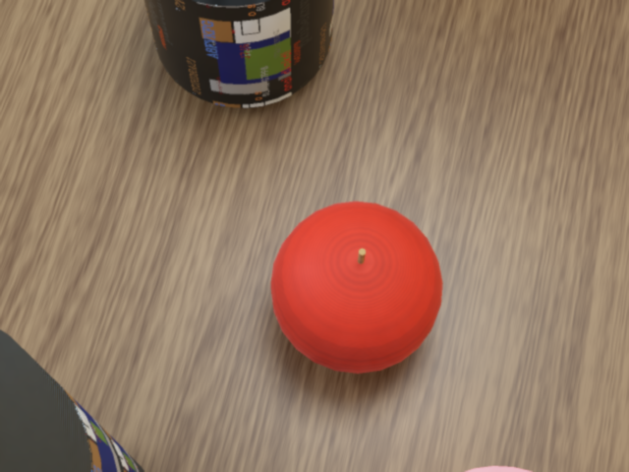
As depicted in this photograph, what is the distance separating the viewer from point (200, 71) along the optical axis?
44.4 cm

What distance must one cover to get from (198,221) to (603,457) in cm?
19.8

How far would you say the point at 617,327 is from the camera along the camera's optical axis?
1.443 ft

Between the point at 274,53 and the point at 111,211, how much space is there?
10.2 centimetres

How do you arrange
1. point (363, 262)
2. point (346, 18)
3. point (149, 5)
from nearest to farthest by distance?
point (363, 262) < point (149, 5) < point (346, 18)

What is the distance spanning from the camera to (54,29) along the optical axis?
0.488 metres

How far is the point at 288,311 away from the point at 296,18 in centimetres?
11.8

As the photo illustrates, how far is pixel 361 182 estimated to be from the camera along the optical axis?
0.462m

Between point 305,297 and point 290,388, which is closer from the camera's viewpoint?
point 305,297

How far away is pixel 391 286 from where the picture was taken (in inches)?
15.00

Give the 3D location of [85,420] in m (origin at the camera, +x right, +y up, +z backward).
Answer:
(-0.063, -0.050, -0.281)

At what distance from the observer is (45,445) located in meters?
0.229

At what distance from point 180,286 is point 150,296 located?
0.013 m

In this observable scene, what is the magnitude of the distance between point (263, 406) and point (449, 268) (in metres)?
0.100

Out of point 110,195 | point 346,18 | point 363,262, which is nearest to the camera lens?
point 363,262

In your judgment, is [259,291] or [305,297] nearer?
[305,297]

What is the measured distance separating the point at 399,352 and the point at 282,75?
0.445ft

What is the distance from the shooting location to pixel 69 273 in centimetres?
44.5

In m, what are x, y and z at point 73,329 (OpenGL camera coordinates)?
(-0.102, -0.040, -0.436)

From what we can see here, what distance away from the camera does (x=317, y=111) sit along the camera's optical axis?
0.474 meters

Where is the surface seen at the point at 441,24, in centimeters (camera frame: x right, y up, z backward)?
(6.1, 10.1, -49.2)

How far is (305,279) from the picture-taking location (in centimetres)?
38.5

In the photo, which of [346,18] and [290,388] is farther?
[346,18]
